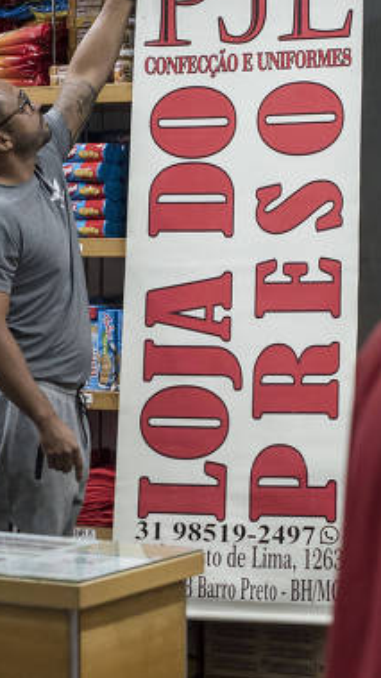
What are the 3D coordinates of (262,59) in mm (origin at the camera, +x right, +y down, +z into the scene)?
(182, -713, 4403)

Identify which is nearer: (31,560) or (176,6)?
(31,560)

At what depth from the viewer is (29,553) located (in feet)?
10.7

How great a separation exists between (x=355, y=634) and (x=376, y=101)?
3.19 meters

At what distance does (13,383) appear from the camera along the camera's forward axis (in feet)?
12.9

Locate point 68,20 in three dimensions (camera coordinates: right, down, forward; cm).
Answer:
(-36, -94, 504)

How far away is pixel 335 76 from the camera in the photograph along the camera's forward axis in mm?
4338

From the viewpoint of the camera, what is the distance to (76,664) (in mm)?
2941

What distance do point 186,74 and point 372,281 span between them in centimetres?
73

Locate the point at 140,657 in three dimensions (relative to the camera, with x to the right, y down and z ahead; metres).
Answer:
(-0.09, 0.59, 3.13)

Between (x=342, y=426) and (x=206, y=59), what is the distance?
102 cm

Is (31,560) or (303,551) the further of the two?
(303,551)

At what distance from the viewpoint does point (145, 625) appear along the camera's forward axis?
124 inches

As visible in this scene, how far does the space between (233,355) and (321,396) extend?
0.83 ft

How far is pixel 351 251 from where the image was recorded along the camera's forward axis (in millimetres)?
4288

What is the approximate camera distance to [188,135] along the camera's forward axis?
4.47 m

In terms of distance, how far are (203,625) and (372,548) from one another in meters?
3.21

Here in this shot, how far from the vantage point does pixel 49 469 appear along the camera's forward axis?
4077 millimetres

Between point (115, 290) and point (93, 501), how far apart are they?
84 cm

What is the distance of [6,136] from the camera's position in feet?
13.5
